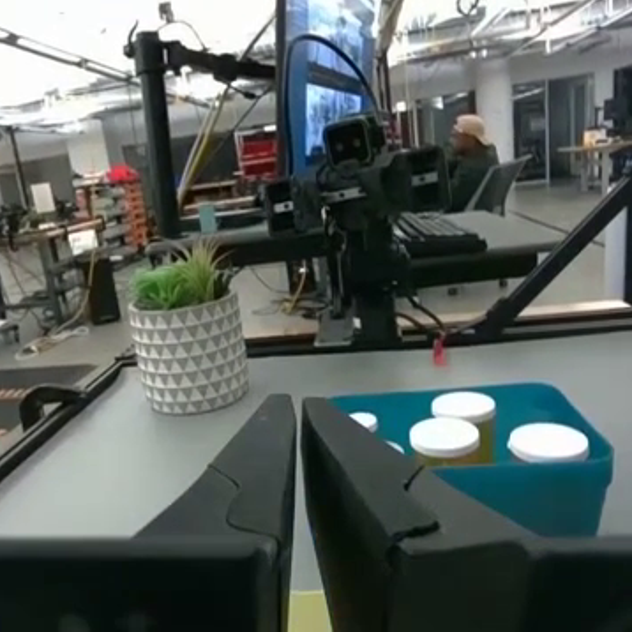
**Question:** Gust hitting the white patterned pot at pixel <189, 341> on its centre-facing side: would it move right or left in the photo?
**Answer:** left

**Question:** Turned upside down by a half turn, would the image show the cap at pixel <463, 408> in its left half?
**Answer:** yes

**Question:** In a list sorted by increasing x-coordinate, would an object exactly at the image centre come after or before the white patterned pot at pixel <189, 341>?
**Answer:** after

